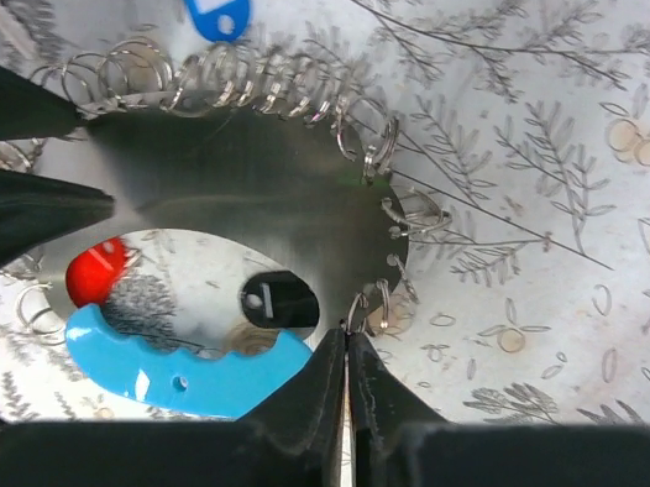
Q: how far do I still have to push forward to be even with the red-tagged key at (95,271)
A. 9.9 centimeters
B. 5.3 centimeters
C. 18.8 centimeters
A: B.
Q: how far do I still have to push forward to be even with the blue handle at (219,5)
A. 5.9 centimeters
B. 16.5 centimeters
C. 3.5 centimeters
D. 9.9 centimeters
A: D.
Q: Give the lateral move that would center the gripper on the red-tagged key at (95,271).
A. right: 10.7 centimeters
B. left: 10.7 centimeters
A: B.
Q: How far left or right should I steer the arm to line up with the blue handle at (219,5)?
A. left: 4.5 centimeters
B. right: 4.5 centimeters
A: A.
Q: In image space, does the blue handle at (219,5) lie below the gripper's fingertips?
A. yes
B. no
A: B.
